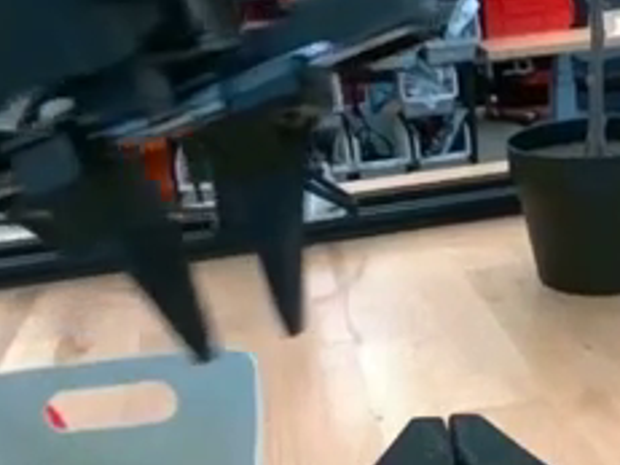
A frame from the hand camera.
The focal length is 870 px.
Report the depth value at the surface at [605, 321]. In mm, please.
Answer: roughly 530 mm
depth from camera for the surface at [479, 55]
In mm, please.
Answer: roughly 2295 mm
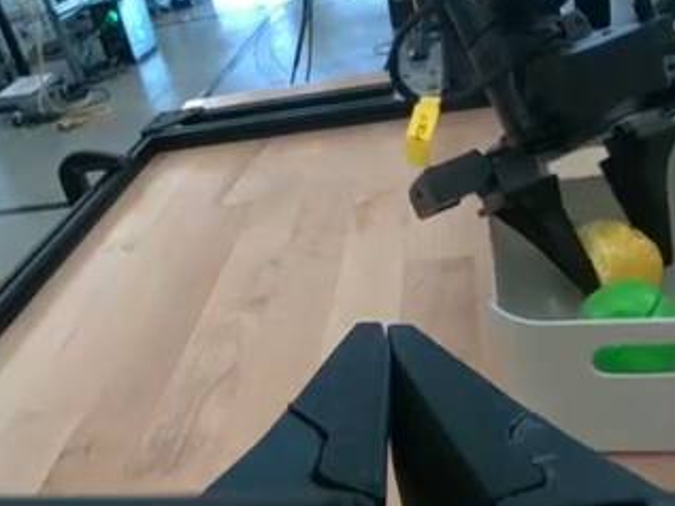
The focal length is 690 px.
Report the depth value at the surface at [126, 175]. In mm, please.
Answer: roughly 717 mm
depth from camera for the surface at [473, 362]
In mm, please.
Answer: roughly 387 mm
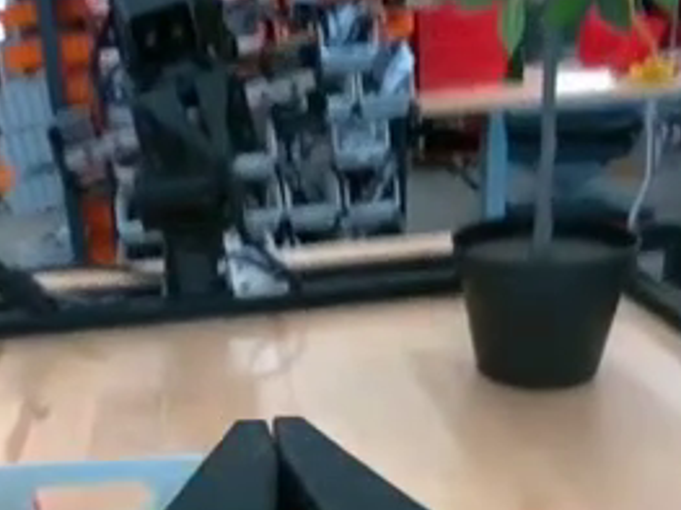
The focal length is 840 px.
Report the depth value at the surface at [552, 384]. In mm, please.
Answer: roughly 599 mm
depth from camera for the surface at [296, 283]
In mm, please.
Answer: roughly 767 mm
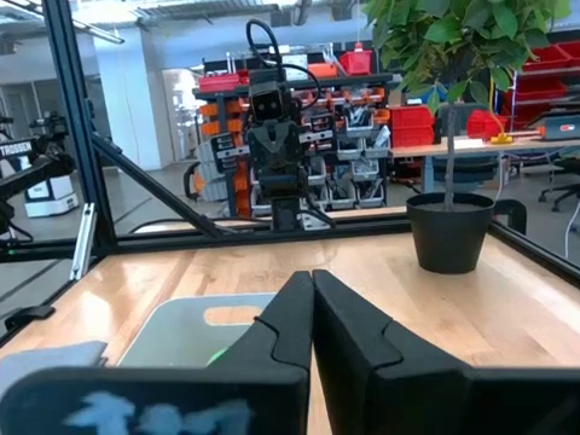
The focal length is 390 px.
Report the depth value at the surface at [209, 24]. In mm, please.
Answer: roughly 4937 mm
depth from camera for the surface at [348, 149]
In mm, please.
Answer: roughly 2365 mm
